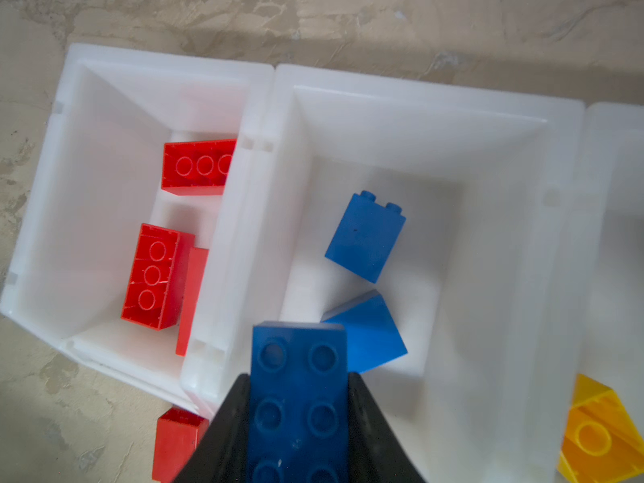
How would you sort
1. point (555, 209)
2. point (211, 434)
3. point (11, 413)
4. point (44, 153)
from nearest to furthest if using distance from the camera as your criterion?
1. point (211, 434)
2. point (555, 209)
3. point (44, 153)
4. point (11, 413)

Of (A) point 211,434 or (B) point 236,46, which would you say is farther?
(B) point 236,46

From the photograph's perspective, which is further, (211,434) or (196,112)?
(196,112)

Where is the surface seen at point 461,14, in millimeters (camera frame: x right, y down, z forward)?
(96, -147, 194)

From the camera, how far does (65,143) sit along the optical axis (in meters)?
0.135

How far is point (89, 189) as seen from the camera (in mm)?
153

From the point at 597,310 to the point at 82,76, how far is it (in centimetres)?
31.3

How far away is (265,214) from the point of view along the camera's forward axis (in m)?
0.119

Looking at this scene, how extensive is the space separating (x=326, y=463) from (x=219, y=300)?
69 mm

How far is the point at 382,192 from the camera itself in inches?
7.38

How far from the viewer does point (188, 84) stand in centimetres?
13.2

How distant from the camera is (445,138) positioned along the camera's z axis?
0.131 m

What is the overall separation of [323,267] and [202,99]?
0.121 meters

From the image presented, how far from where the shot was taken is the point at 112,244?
17.8 centimetres

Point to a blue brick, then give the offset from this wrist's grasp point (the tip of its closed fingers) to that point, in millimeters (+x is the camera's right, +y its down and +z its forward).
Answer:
(299, 417), offset (2, 2, -11)

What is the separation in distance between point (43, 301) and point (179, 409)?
11.3 cm

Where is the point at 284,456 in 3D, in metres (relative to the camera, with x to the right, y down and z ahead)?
(-0.012, 0.061, 0.082)

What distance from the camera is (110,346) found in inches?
6.36
